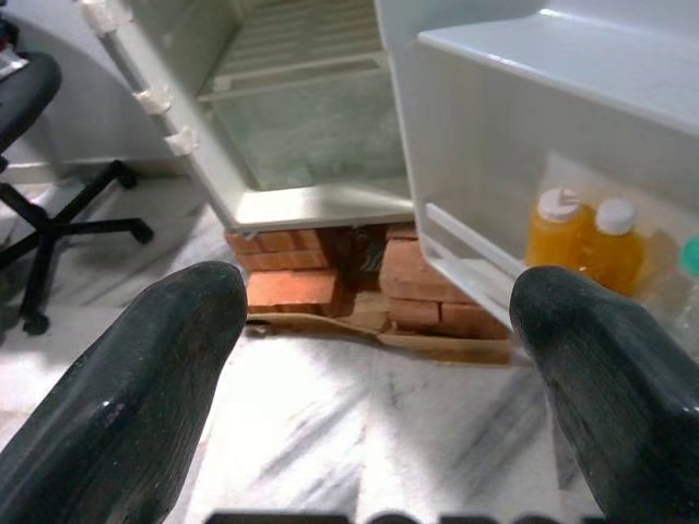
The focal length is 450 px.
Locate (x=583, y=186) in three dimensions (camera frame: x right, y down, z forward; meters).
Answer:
(0.225, -0.072, 0.427)

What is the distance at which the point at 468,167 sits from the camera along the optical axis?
0.502 metres

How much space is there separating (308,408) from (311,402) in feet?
0.045

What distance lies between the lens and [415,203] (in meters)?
0.565

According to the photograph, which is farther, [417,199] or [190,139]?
[190,139]

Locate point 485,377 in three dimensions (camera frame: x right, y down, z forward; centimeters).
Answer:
(25.0, 22.0, 82.7)

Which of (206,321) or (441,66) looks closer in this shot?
(206,321)

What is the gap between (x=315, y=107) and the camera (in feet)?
2.419

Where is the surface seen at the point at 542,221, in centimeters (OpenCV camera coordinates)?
(20.0, -4.1, 46.3)

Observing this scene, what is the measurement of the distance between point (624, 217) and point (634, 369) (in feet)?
1.312

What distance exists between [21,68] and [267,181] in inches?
24.72

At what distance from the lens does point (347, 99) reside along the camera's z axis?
0.715 meters

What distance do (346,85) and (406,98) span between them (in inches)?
10.54

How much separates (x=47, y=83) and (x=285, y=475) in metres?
0.993

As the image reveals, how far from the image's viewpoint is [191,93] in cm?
72.9

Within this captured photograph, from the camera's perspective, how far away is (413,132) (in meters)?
0.486

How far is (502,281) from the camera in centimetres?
56.0

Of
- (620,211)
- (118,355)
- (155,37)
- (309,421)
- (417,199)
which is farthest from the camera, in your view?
(309,421)

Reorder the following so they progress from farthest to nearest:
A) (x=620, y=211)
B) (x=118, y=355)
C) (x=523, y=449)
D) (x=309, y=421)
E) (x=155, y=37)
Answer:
(x=309, y=421)
(x=523, y=449)
(x=155, y=37)
(x=620, y=211)
(x=118, y=355)

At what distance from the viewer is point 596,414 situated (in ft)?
0.230

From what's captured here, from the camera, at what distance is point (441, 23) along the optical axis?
39.3cm

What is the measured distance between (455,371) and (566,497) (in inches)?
10.34

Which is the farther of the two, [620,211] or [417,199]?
[417,199]
